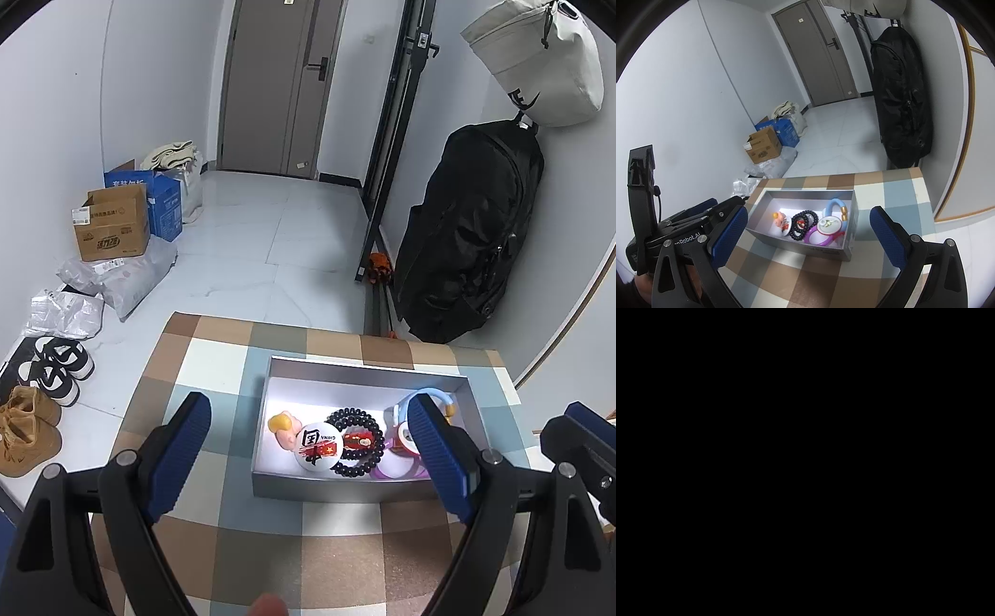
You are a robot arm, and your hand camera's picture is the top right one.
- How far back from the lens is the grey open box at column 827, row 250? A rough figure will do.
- roughly 16 centimeters
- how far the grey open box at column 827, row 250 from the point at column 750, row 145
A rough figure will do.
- roughly 113 centimeters
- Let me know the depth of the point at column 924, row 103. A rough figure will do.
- roughly 27 centimeters
